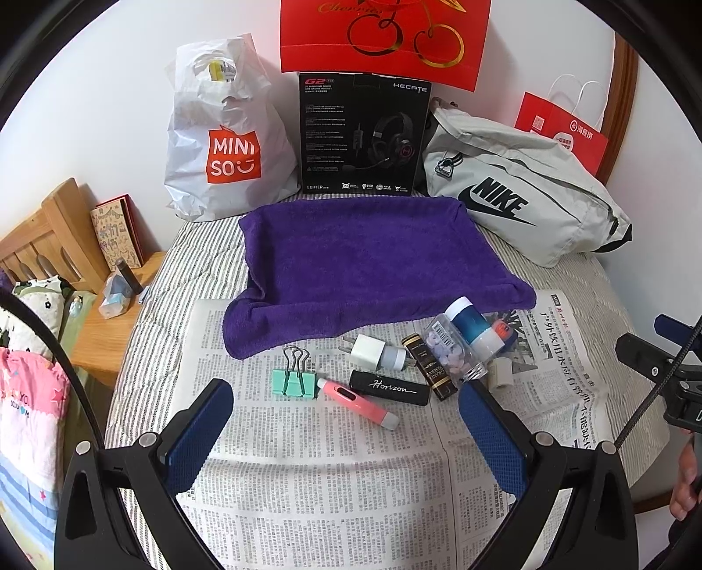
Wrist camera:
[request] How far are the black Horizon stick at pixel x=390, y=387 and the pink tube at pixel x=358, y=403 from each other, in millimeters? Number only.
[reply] 35
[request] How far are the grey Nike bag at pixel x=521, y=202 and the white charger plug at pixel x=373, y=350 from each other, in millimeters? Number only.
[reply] 338
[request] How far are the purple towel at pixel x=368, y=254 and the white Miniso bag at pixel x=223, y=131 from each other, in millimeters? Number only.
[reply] 274
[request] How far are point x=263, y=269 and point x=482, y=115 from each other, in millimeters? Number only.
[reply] 520
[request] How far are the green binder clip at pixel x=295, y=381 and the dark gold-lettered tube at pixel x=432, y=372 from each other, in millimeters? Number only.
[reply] 136
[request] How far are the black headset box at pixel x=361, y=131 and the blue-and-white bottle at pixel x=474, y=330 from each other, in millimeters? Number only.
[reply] 346
